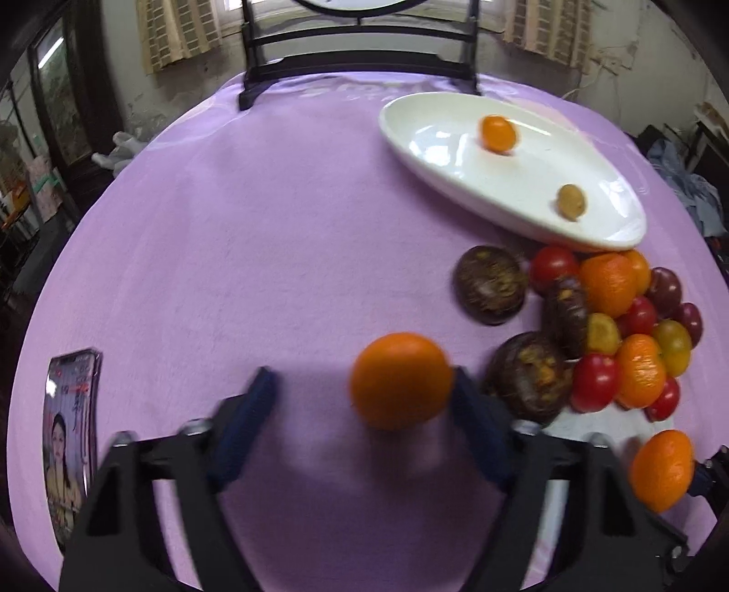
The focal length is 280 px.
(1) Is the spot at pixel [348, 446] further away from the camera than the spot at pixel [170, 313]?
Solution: nope
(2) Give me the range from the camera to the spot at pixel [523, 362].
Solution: 0.097 meters
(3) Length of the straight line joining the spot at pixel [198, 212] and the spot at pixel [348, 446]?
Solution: 0.189 meters
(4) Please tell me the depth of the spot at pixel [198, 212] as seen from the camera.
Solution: 0.180 meters
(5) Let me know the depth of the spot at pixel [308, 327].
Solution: 0.133 meters
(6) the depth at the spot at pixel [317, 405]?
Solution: 0.114 meters
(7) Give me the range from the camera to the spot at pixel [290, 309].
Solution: 0.138 meters
